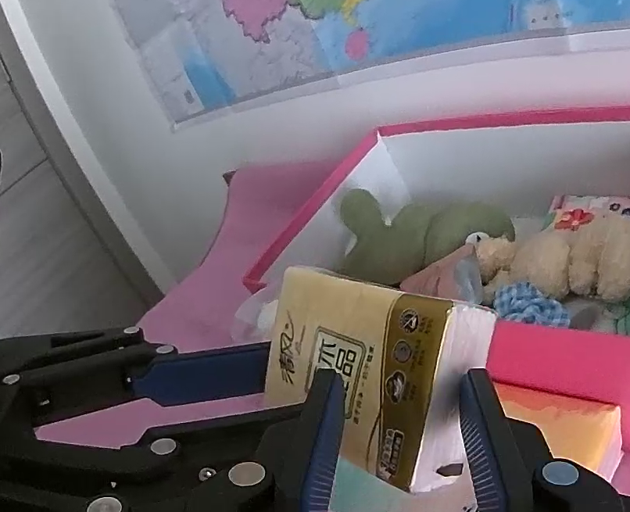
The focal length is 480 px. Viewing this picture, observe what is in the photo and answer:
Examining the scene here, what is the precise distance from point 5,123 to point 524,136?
144.8cm

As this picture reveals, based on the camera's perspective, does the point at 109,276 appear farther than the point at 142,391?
Yes

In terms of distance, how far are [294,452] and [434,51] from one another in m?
0.353

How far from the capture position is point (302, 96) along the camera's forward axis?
0.519 m

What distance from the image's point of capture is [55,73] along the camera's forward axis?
122.5 cm

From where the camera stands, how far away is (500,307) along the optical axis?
23.8 cm

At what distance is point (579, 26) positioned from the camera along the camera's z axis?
0.259 meters

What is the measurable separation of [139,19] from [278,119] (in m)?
0.335

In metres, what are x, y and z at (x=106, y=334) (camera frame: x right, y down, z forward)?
(-0.088, 0.031, 0.186)

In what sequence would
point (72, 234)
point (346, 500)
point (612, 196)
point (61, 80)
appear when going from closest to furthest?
point (346, 500), point (612, 196), point (61, 80), point (72, 234)

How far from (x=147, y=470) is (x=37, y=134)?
1.481 meters

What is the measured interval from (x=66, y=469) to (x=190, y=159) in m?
0.808

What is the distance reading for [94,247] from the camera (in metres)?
1.418

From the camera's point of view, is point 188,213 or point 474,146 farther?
point 188,213

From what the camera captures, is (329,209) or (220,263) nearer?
(329,209)

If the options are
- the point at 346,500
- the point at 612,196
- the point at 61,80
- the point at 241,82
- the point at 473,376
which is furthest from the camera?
the point at 61,80

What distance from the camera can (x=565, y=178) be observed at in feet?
0.993

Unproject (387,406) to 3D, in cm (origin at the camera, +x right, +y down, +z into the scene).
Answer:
(1.8, 4.0, 12.2)

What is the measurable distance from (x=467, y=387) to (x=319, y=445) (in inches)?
1.57

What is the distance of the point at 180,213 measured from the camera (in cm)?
109.9

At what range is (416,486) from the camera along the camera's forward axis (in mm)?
116

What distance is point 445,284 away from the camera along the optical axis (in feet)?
0.871

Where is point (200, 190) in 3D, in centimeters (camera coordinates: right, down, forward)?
(-22.5, -12.6, 91.8)
